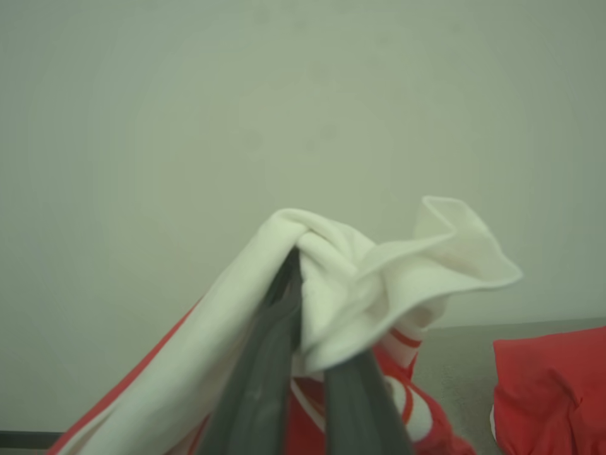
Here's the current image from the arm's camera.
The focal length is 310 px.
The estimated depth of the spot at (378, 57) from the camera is 46.2 cm.
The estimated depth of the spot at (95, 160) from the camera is 53.8 cm.
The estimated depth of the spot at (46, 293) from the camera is 60.5 cm.
